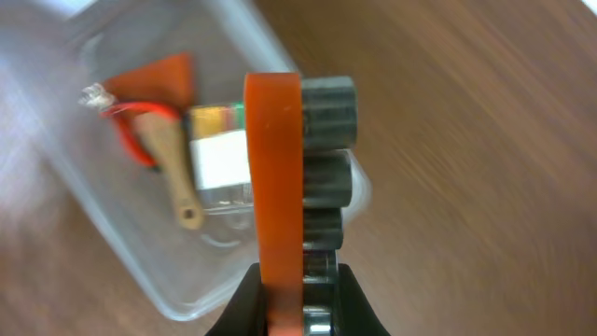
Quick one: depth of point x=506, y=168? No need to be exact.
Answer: around 32 cm
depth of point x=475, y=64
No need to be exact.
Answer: around 32 cm
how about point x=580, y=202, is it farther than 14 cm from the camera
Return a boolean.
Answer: true
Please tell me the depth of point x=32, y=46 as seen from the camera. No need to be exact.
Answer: around 33 cm
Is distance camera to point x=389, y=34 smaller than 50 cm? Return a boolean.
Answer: true
